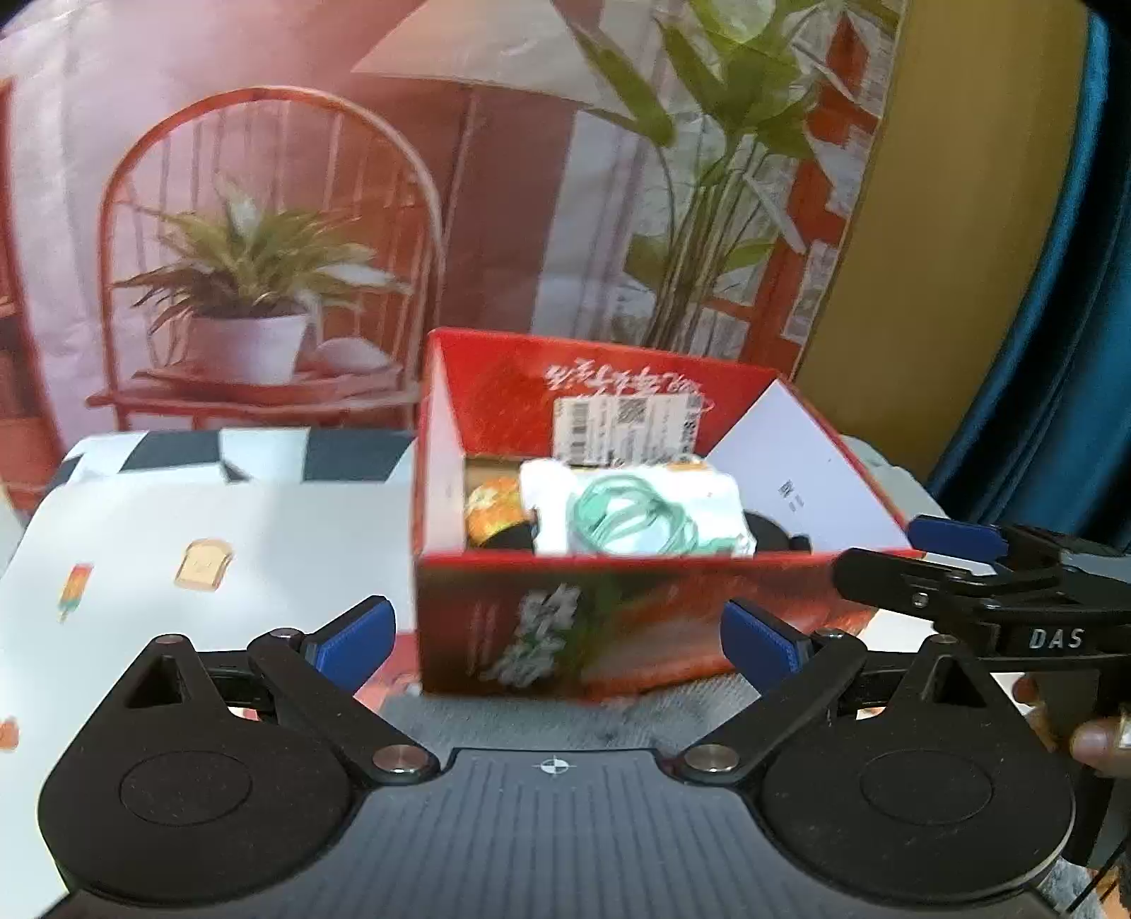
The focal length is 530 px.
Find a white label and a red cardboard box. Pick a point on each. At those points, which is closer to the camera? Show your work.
White label: at (594, 429), depth ≈ 42.6 cm
Red cardboard box: at (622, 623), depth ≈ 24.3 cm
Depths: 24.3 < 42.6
Closer to the camera: red cardboard box
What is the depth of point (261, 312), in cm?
47.1
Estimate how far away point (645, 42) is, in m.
0.373
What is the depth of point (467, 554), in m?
0.203
